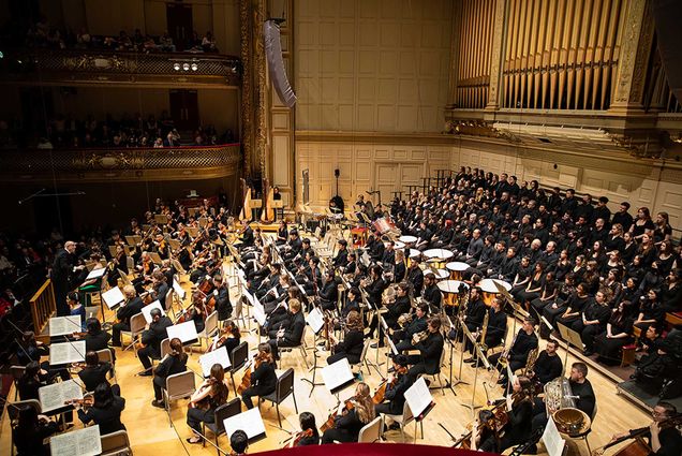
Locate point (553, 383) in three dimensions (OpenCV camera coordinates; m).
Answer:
(2.76, 2.01, 6.36)

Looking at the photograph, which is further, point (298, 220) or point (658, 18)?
point (298, 220)

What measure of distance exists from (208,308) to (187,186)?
12.1m

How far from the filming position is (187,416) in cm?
664

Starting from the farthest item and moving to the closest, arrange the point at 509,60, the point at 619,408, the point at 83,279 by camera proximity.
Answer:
the point at 509,60
the point at 83,279
the point at 619,408

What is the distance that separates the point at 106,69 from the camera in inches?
632

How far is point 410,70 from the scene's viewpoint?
18984 mm

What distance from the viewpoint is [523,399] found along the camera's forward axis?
18.8 feet

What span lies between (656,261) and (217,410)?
7943mm

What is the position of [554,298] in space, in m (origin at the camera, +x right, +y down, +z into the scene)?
(4.13, 1.37, 9.48)

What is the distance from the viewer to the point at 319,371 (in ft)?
27.9

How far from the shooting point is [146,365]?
8.30 m

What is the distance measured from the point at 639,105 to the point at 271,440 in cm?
968

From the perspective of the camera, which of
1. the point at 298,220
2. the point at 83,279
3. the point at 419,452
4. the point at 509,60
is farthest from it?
the point at 298,220

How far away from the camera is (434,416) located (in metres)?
7.21

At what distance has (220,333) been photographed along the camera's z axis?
29.6 ft

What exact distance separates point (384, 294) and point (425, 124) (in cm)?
1085

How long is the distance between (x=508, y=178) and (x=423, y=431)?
10.6 meters

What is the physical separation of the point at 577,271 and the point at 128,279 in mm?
9304

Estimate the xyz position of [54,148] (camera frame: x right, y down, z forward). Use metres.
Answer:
(-9.20, -2.54, 15.76)

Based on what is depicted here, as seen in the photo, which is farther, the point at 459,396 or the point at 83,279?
the point at 83,279

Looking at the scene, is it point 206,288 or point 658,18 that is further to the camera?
point 206,288

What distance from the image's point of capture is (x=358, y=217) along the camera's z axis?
15641mm
